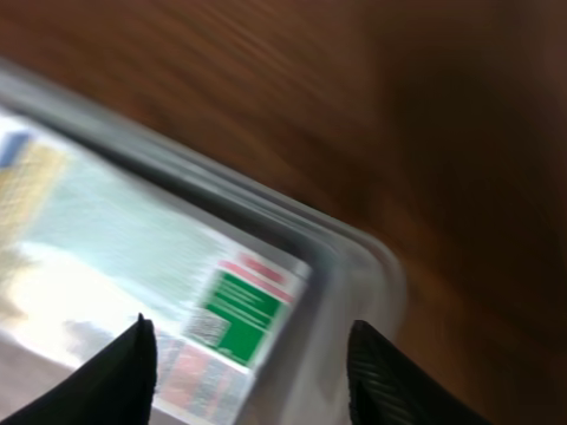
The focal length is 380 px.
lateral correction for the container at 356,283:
right
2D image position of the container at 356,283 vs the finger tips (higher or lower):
higher
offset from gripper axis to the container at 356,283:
6.4 cm right, then 6.9 cm down
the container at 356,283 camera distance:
23.8 cm
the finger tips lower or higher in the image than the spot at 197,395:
higher
